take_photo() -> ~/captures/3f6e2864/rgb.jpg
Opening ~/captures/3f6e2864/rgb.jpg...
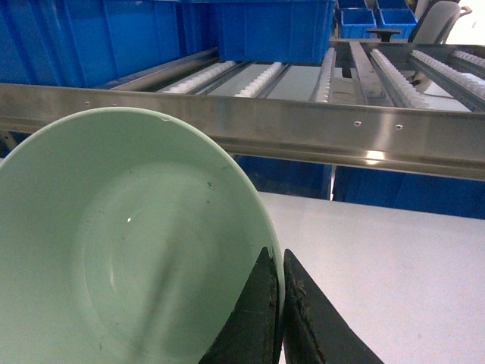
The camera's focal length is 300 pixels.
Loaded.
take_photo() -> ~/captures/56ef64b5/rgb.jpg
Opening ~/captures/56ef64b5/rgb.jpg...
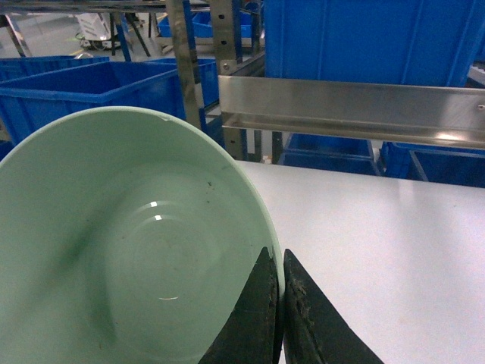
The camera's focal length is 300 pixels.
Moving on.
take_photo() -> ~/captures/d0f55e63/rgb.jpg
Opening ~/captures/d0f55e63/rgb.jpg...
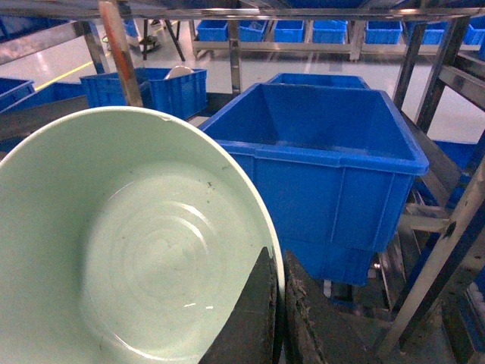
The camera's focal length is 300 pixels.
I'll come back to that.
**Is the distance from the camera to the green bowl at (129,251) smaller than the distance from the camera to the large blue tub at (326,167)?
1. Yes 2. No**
1

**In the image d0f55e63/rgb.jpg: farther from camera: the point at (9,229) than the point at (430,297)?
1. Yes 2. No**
2

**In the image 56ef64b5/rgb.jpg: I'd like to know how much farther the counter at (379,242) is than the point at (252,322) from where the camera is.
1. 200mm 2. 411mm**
2

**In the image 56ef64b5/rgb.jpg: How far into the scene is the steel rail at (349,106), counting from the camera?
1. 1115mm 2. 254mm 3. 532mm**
3

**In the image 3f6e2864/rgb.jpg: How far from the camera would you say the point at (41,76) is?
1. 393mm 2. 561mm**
2

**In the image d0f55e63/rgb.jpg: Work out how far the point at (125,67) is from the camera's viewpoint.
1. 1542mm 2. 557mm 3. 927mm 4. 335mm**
2

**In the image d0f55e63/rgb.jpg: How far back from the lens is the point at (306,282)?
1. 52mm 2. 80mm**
2

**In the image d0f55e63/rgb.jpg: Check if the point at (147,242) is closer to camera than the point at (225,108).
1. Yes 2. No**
1

